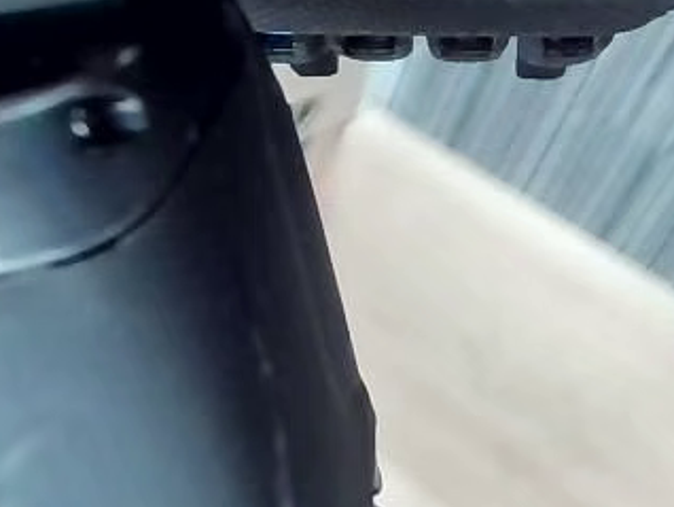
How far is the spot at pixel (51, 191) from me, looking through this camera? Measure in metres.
0.050m

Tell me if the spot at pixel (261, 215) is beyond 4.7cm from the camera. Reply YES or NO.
YES

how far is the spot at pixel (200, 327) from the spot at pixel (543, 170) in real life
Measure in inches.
25.7in

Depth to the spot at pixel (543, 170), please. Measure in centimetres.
65.9cm

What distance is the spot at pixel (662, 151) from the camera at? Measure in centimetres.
59.4cm

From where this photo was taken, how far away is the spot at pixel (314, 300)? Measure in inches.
2.8in

